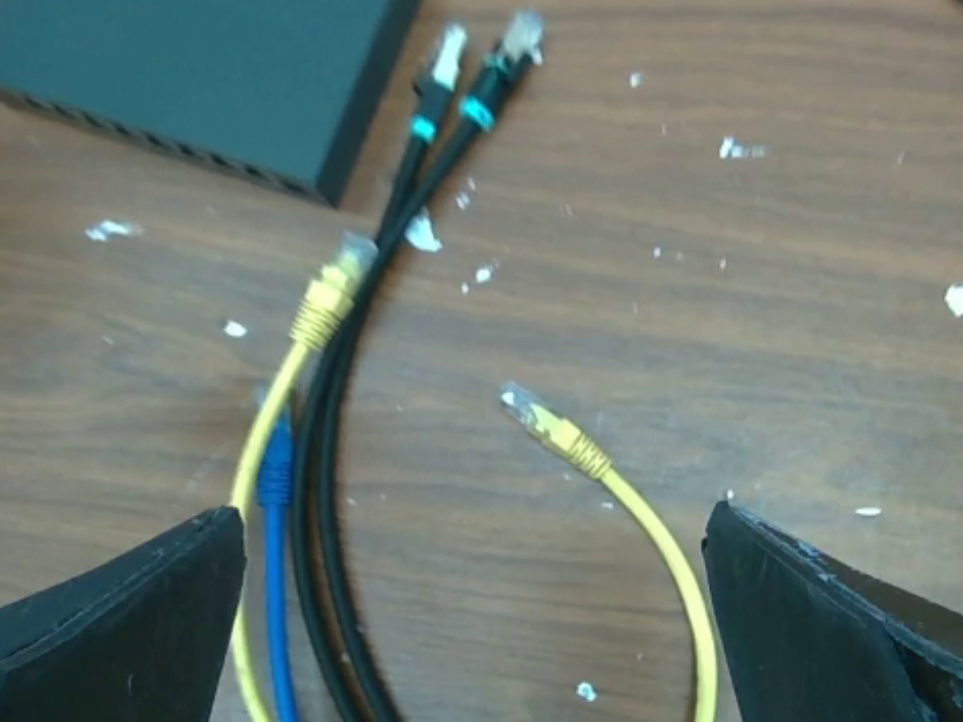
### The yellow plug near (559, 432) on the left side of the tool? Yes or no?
no

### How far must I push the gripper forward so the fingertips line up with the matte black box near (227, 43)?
About 21.3 cm along the axis.

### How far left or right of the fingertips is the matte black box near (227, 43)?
Roughly 9.1 cm to the left for the matte black box near (227, 43).

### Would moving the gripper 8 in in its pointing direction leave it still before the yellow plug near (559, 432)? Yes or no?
no

